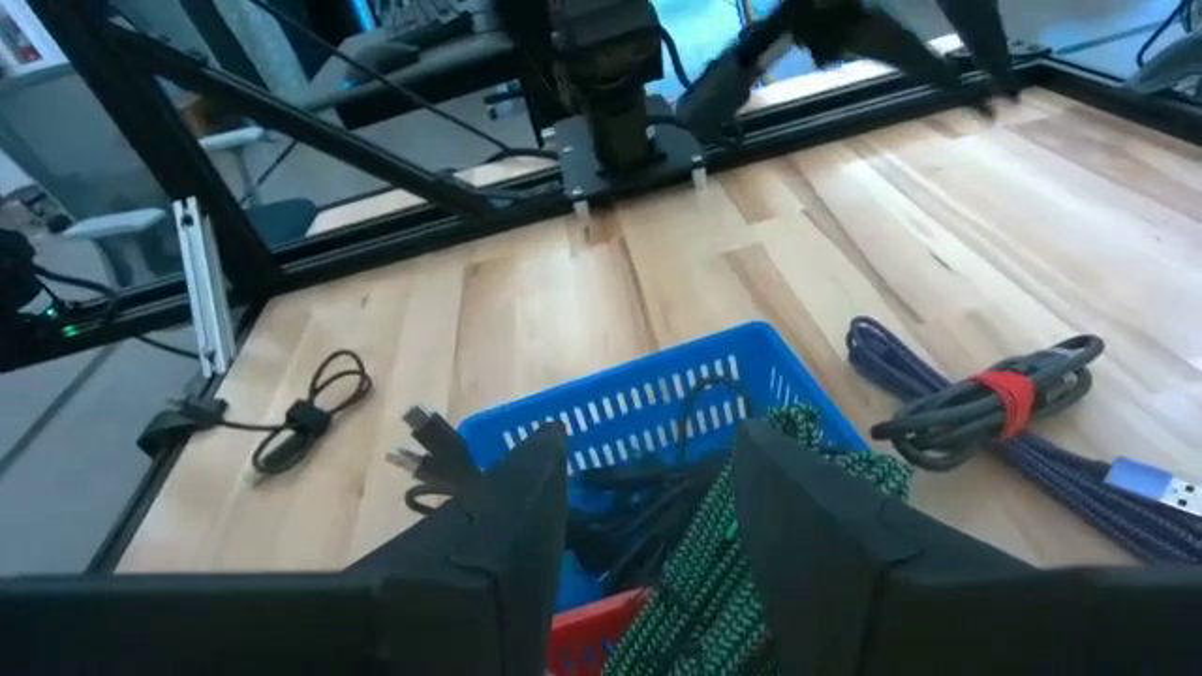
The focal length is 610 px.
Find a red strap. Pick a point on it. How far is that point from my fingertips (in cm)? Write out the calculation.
Where the fingertips would meet: pixel (655, 445), depth: about 10.9 cm
Red strap: pixel (1011, 385), depth: about 24.6 cm
Forward = object depth - fingertip depth = 24.6 - 10.9 = 13.7 cm
Right of the fingertips: about 15.8 cm
Down from the fingertips: about -0.1 cm
Distance = sqrt(forward^2 + right^2 + down^2) = sqrt(13.7^2 + 15.8^2 + (-0.1)^2) = 20.9 cm
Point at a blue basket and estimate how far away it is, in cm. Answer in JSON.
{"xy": [620, 406], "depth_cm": 28.9}
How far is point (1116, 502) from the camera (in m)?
0.228
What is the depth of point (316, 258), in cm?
56.4
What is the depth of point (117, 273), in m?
1.643
